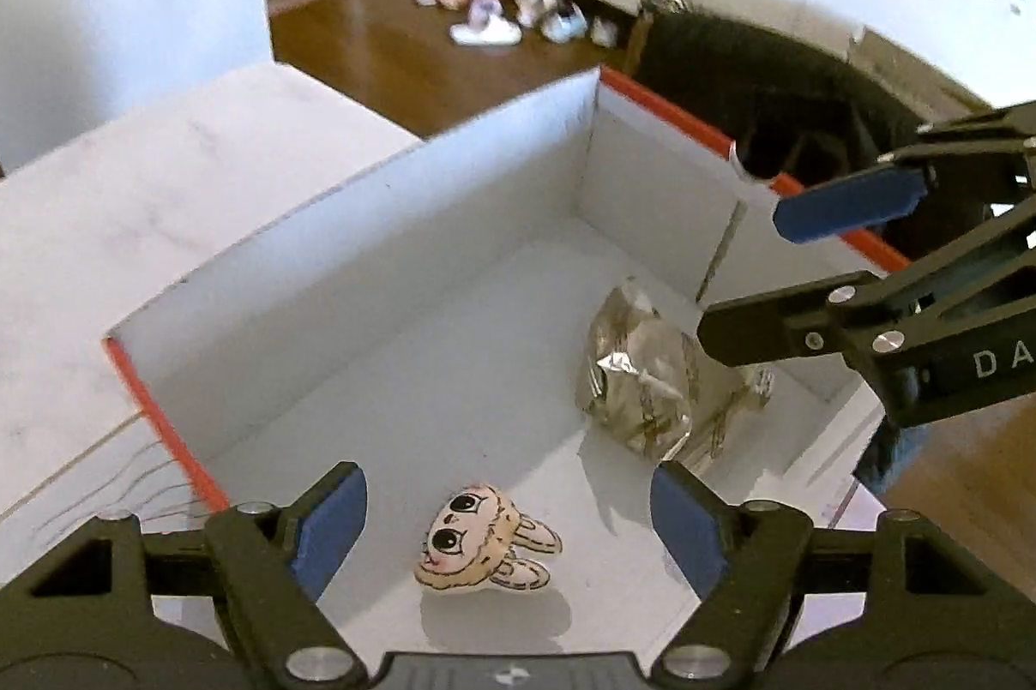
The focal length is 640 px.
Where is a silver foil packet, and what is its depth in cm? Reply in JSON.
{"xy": [647, 382], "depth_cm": 27.1}
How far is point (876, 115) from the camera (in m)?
0.497
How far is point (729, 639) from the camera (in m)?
0.060
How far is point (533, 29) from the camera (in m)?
2.140
